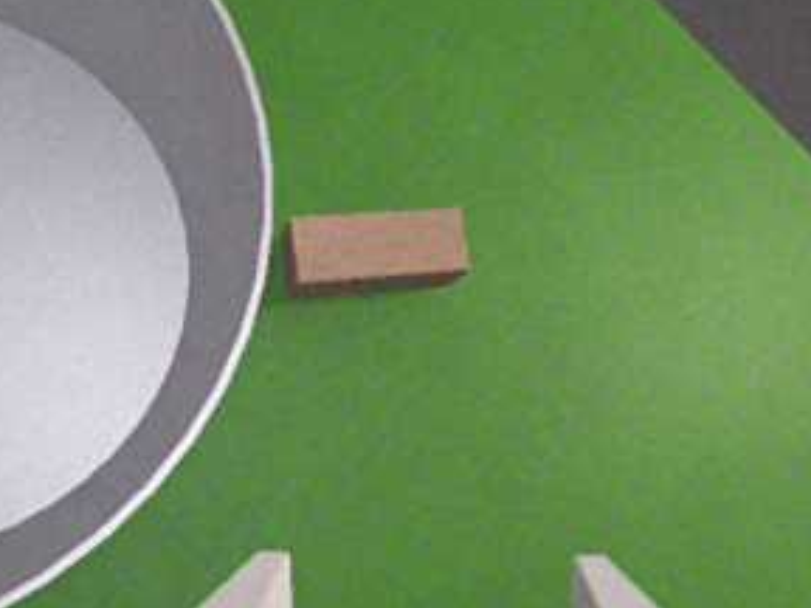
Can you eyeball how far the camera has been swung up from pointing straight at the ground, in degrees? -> 19 deg
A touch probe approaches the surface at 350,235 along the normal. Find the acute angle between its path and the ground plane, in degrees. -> 90 deg
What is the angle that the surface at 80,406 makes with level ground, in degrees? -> 0 deg
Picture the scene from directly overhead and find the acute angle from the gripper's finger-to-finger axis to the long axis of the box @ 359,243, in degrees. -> 9 deg
